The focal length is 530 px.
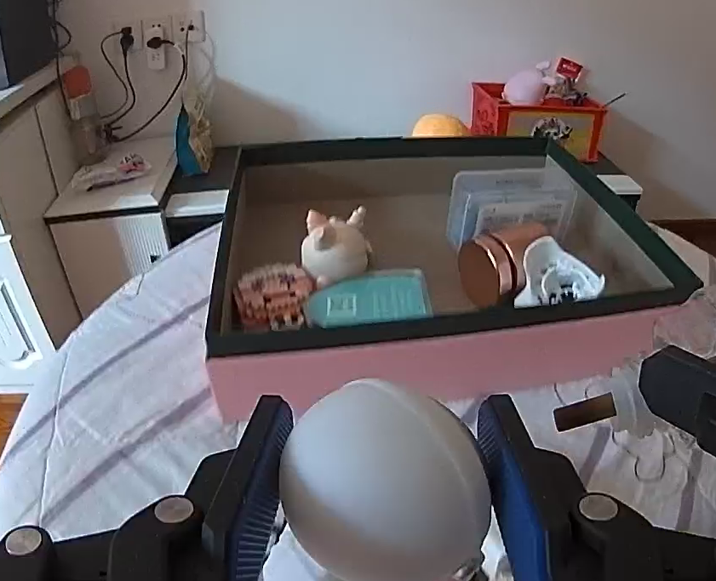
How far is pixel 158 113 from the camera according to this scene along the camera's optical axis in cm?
130.9

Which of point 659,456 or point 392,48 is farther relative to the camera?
point 392,48

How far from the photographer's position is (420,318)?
247 mm

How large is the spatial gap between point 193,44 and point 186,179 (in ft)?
1.222

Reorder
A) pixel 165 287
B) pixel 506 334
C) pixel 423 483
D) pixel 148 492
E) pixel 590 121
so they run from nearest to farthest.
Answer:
pixel 423 483 < pixel 148 492 < pixel 506 334 < pixel 165 287 < pixel 590 121

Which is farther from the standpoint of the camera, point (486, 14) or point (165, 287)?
point (486, 14)

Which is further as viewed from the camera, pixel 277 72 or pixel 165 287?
pixel 277 72

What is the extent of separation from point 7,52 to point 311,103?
822mm

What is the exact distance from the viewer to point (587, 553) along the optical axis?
6.9cm

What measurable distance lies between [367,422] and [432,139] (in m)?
0.382

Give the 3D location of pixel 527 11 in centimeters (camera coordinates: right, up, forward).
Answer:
(47.3, 78.8, 127.5)

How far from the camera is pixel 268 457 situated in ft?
0.310

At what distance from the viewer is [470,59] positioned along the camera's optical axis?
1.350 m

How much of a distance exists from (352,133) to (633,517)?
4.779 ft

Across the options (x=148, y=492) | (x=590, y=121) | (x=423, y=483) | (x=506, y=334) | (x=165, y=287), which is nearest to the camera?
(x=423, y=483)

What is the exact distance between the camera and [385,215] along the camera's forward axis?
0.436 meters

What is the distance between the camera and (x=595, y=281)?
10.90 inches

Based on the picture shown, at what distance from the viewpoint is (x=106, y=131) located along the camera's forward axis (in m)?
1.310

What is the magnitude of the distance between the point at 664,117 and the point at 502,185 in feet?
5.160

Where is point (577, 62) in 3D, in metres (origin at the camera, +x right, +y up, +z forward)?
(0.658, 0.686, 1.373)

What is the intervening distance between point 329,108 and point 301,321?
3.978 feet

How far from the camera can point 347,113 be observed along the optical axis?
140.7cm

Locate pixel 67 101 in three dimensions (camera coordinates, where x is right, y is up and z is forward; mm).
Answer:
(-755, 478, 1140)
